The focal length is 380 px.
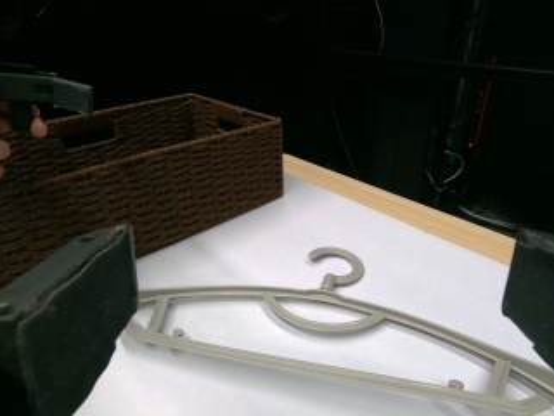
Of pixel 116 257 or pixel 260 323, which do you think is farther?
pixel 260 323

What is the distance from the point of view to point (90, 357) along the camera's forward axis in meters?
0.07

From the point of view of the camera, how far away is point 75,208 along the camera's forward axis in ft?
1.30

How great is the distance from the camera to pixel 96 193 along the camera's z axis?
1.328ft

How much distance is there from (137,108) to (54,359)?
2.158 feet

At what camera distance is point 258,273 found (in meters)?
0.43

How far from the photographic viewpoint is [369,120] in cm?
162.2

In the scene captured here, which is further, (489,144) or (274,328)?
(489,144)

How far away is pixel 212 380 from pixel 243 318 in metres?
0.07

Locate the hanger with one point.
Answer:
[329,283]

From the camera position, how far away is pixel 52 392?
61mm

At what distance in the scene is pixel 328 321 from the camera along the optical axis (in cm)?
36.2

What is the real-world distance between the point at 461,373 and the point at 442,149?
4.866 feet

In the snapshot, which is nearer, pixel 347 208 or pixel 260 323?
pixel 260 323

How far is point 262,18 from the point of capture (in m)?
1.22

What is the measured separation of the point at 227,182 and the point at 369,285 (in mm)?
229

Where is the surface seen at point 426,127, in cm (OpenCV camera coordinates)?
(58.1, -31.2, 144.8)

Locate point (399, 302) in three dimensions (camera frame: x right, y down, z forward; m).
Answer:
(0.123, 0.095, 0.378)
